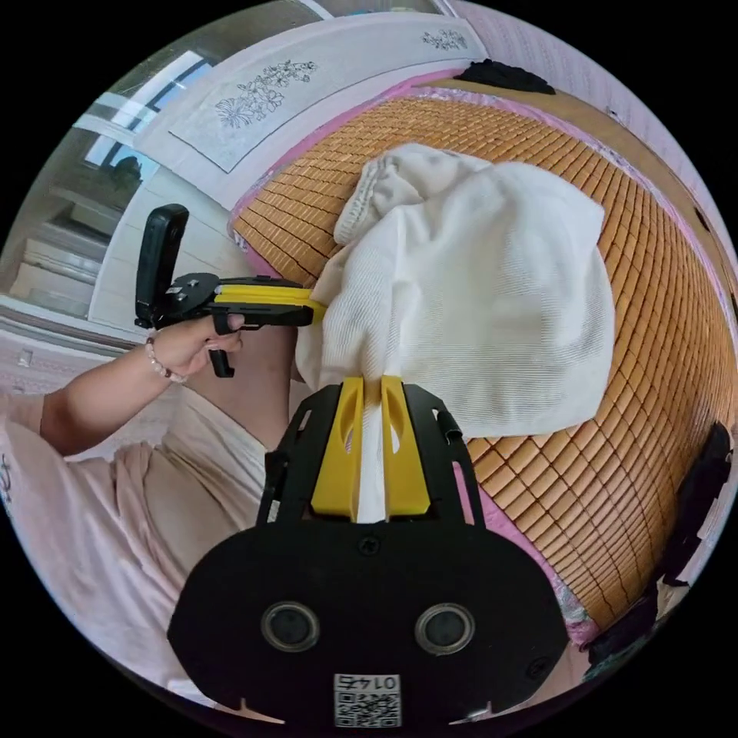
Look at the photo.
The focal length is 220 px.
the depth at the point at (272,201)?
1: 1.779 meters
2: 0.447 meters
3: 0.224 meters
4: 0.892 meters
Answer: 2
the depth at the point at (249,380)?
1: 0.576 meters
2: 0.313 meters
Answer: 2
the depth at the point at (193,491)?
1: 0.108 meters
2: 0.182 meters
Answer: 2
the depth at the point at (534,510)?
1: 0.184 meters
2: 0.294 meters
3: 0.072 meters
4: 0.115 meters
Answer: 1
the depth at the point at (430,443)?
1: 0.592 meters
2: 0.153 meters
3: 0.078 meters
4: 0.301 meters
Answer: 3
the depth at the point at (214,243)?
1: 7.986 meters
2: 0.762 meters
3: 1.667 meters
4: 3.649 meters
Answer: 2
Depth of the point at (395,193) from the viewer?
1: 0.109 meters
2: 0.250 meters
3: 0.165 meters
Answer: 2
